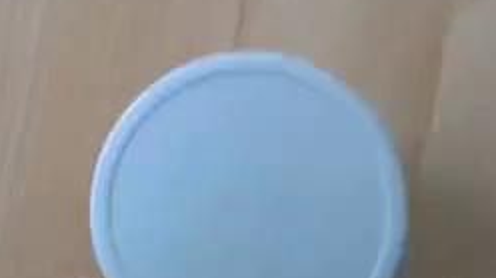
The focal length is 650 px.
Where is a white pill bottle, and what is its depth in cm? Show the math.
Location: (249, 209)
Endpoints: (91, 210), (407, 210)
Size in the image = 407 - 91 = 316 px
Actual size ≈ 3.9 cm
Depth = focal length · actual size / size in the image = 650 · 3.9 / 316 = 8.0 cm
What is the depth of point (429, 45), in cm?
13.9
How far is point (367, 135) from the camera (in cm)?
7.9
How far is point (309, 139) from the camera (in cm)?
8.0
